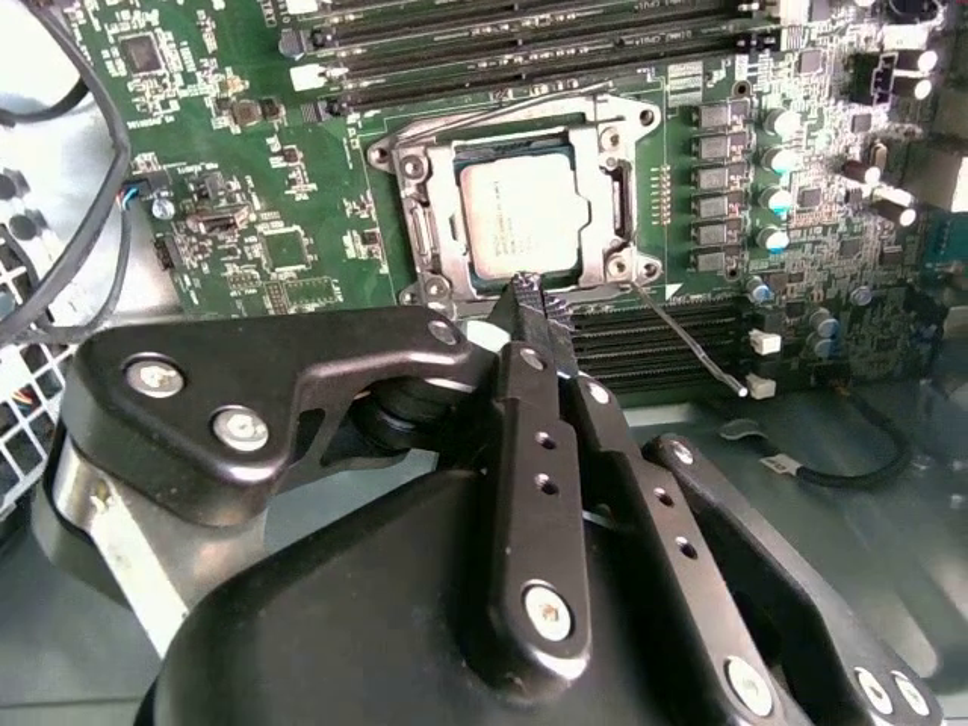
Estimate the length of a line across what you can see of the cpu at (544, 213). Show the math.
Real size ≈ 4.4 cm
Opposite edges: (466, 222), (588, 209)
Size in pixels = √((588 − 466)² + (222 − 209)²) = 123 px
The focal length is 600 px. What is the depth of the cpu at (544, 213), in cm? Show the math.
Depth = focal length × real size / size in pixels = 600 × 4.4 / 123 = 21.5 cm
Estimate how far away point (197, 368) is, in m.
0.076
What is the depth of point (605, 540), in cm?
8.7
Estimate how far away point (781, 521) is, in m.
0.200
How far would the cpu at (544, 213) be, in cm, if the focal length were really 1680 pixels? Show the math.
Depth = focal length × real size / size in pixels = 1680 × 4.4 / 123 = 60.1 cm
